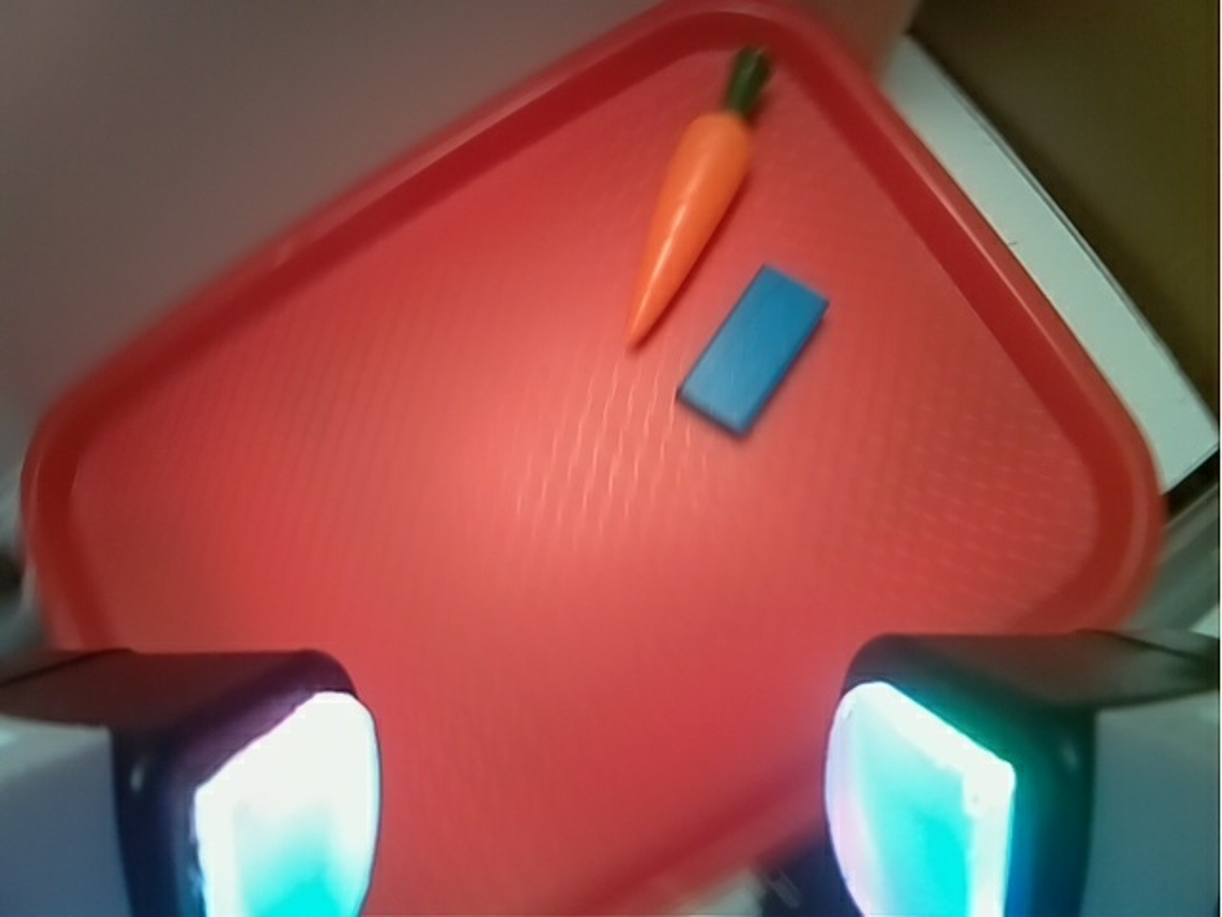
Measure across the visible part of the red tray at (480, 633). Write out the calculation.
Physical size: about 30.9 cm
Edges: (361, 184), (795, 834)
Size in pixels = sqrt((795 - 361)^2 + (834 - 184)^2) = 782 px
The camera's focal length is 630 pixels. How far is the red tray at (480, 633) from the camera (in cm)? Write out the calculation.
Distance = focal length * physical size / size in pixels = 630 * 30.9 / 782 = 24.9 cm
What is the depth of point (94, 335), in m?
0.266
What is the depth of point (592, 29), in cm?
26.5
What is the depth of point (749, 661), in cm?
23.5
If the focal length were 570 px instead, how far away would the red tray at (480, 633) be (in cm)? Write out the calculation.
Distance = focal length * physical size / size in pixels = 570 * 30.9 / 782 = 22.5 cm
